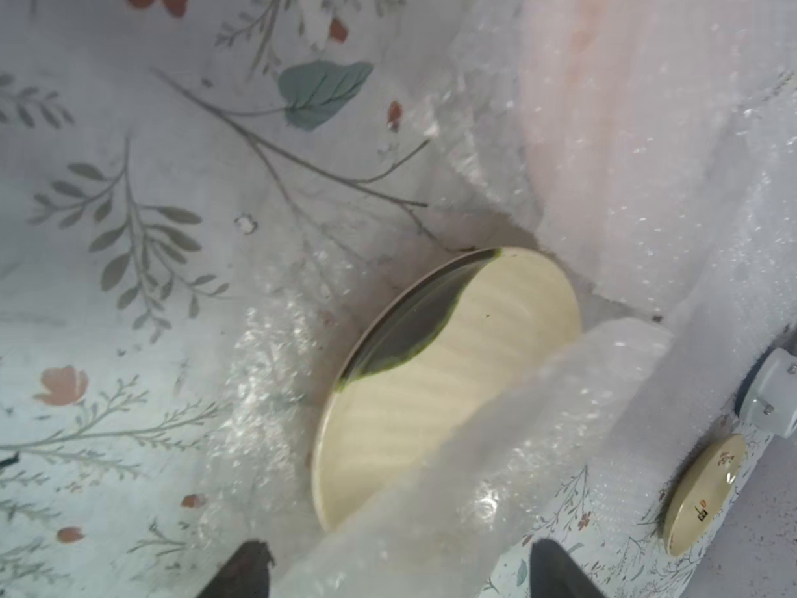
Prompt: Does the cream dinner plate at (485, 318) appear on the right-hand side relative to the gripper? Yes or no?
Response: yes

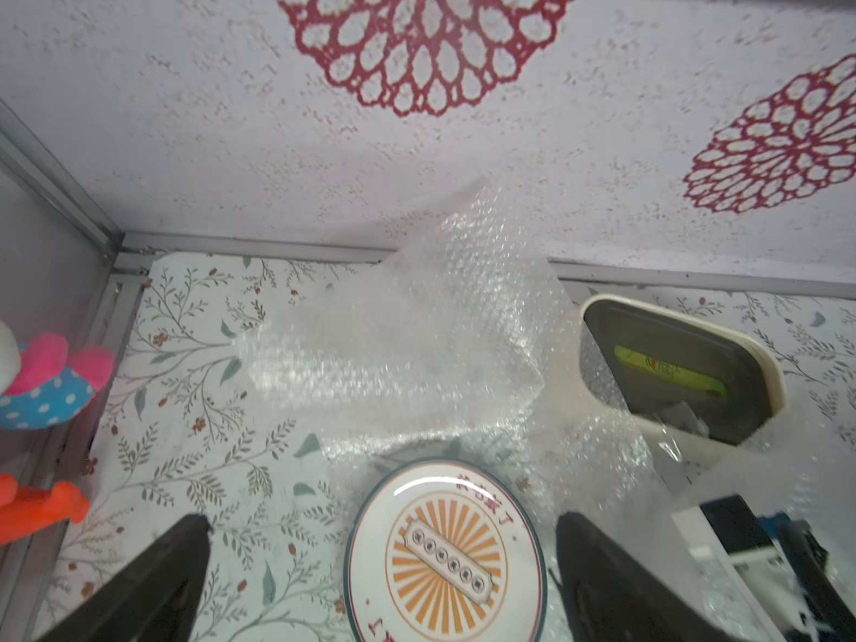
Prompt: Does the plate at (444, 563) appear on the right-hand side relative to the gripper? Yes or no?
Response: yes

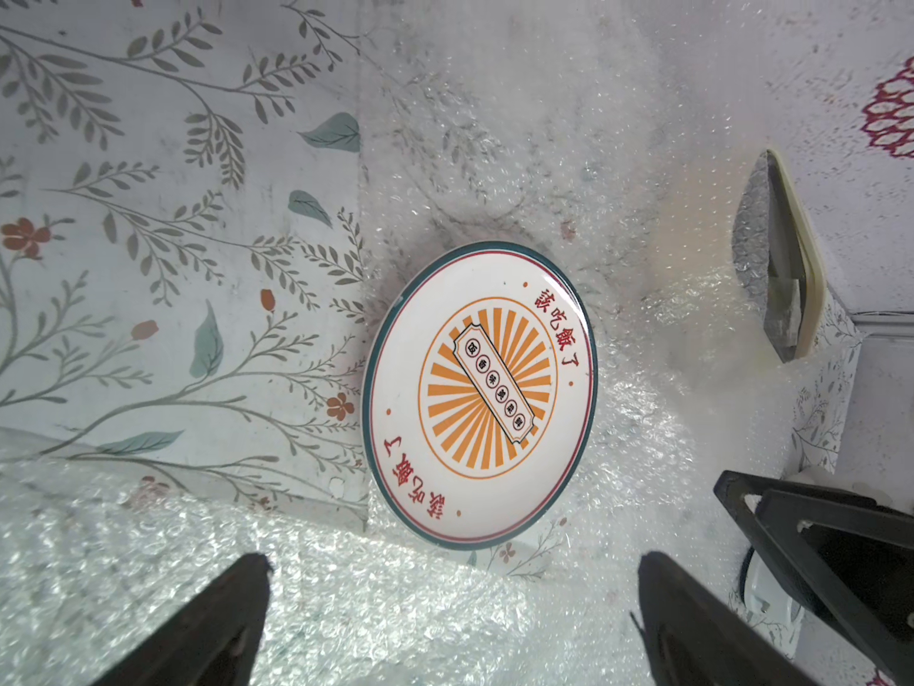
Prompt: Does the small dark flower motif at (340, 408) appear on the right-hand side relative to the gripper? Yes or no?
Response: no

